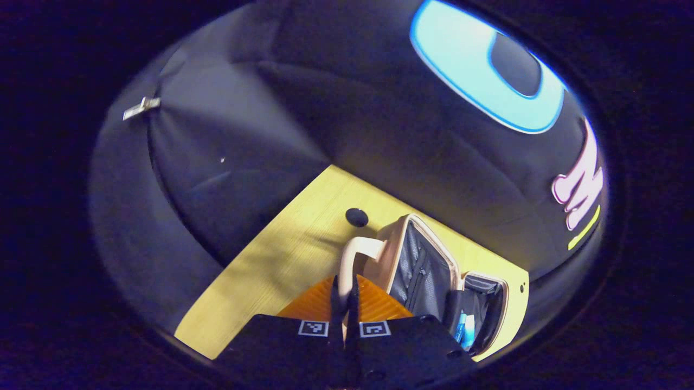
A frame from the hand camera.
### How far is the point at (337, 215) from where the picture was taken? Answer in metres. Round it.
0.37

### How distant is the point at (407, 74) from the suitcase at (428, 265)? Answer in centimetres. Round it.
32

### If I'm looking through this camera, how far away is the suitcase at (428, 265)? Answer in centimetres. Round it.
25

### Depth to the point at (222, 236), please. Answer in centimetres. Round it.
36

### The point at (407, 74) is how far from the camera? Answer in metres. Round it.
0.16

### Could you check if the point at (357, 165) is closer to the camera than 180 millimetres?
no

